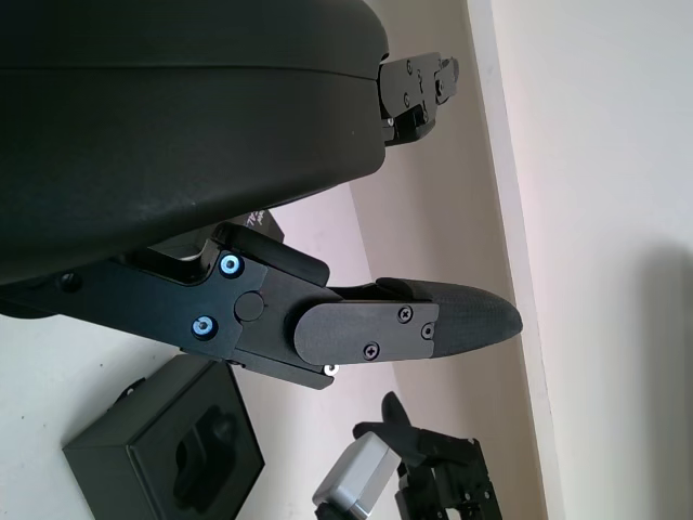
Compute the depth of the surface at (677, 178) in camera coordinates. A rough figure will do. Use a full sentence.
The surface at (677, 178) appears at a camera distance of 59 centimetres.
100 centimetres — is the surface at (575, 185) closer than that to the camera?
yes
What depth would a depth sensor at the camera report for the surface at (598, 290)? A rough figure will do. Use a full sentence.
The camera is separated from the surface at (598, 290) by 65 centimetres.
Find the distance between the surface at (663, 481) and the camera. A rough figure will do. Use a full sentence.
The surface at (663, 481) has a depth from the camera of 74 centimetres.
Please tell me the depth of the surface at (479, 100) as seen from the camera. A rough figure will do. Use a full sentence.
Along the camera's viewing axis, the surface at (479, 100) is 58 centimetres out.
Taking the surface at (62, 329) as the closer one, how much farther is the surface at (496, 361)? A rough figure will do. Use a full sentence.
In this image, the surface at (496, 361) is behind the surface at (62, 329) by roughly 50 centimetres.
